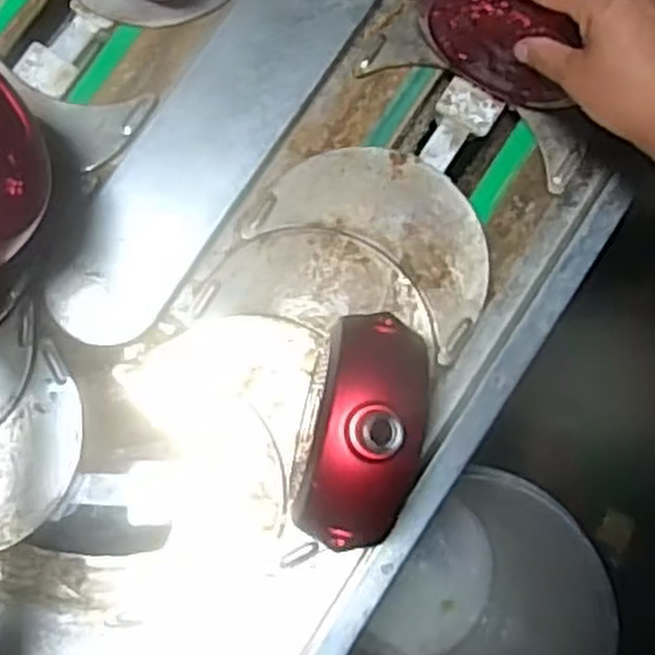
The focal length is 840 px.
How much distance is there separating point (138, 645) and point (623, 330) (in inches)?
35.08

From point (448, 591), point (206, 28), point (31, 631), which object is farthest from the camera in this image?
point (448, 591)

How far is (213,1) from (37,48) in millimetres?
139

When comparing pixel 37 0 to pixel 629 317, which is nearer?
pixel 37 0

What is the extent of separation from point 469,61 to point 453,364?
21.2cm

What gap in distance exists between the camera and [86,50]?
0.617m

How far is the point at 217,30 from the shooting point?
24.22 inches

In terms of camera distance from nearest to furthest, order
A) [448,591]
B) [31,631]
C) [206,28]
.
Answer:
[31,631] → [206,28] → [448,591]

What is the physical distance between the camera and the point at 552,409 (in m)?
1.353

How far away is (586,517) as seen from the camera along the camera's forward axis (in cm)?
129.9

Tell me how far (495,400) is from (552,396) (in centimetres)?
78.8

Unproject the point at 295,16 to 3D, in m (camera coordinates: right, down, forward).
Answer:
(-0.024, -0.231, 0.617)

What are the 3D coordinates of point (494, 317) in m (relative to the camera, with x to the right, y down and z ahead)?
(0.114, -0.009, 0.620)

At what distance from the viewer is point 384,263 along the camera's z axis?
61.4 cm

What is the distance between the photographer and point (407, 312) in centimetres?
61.2

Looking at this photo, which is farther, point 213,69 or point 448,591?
point 448,591

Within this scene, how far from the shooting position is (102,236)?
22.91 inches

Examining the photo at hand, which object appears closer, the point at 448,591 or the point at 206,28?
the point at 206,28

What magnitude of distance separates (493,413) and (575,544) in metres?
0.406

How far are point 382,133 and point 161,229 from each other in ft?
0.585

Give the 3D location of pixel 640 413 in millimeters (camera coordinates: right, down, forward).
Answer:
(421, 115, 1248)

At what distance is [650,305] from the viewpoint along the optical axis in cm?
123.5

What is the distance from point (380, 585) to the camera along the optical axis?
0.574 m
